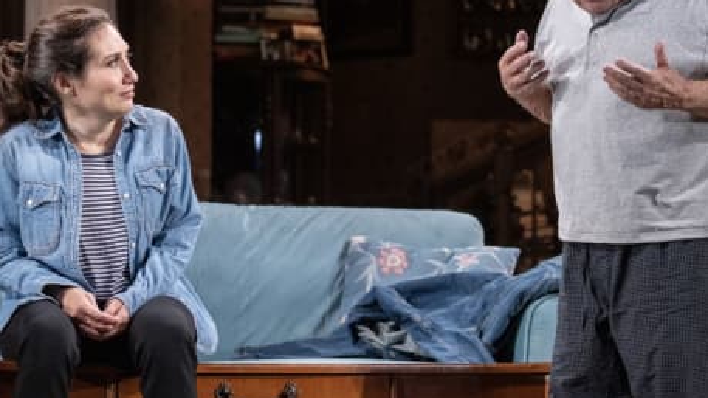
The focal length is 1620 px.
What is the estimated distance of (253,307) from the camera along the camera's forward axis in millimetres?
4977

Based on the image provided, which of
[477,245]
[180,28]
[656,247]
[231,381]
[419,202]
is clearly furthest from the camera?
[419,202]

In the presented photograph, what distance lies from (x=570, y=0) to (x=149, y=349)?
1.06 m

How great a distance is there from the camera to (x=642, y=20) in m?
2.78

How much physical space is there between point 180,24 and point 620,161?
7.84 m

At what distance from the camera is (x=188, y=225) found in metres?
3.56

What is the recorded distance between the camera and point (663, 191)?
2704 millimetres

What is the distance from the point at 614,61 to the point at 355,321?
211 cm

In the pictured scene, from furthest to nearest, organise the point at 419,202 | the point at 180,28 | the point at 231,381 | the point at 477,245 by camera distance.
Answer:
the point at 419,202 → the point at 180,28 → the point at 477,245 → the point at 231,381

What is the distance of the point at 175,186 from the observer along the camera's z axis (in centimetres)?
354

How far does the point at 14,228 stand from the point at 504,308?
5.09 ft

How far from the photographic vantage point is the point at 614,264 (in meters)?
2.74

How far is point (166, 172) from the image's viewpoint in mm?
3519

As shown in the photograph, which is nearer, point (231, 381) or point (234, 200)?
point (231, 381)

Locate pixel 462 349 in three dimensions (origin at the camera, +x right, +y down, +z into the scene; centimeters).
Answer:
(29, 41, 443)

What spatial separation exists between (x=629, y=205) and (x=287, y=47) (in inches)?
329

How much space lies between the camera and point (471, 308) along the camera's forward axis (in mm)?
4582

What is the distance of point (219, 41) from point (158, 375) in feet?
26.0

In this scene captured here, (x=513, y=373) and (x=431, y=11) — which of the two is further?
(x=431, y=11)

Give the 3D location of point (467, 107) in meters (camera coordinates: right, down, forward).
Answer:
(0.86, -0.70, 12.38)

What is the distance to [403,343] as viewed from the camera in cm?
455

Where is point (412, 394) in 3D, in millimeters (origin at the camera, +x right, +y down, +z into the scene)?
(129, 429, 3596)

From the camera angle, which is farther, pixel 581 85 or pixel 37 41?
pixel 37 41
